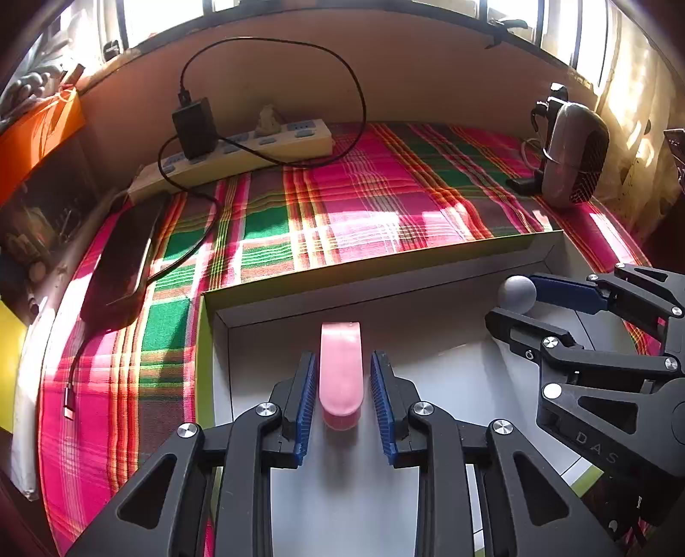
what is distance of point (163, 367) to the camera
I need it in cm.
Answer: roughly 12.7 centimeters
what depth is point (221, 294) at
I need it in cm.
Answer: roughly 11.8 centimeters
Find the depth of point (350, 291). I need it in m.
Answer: roughly 0.139 meters
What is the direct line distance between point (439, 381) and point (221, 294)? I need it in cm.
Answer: roughly 11.6 centimeters
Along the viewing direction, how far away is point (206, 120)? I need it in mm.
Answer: roughly 220 millimeters
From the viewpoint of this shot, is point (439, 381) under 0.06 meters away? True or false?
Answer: false
